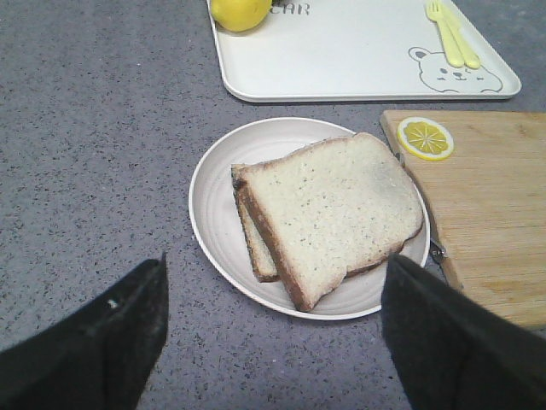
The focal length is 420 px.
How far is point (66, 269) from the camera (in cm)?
30.1
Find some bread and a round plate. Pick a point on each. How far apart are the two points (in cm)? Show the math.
Bread: pixel (334, 205), depth: about 32.7 cm
Round plate: pixel (262, 140), depth: about 39.6 cm
Difference in the image plane: about 8.3 cm
Depth difference = 39.6 - 32.7 = 6.9 cm
Total distance = sqrt(difference in the image plane^2 + depth difference^2) = sqrt(8.3^2 + 6.9^2) = 10.8 cm
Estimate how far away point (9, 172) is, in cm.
34.4
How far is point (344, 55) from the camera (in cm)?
53.7
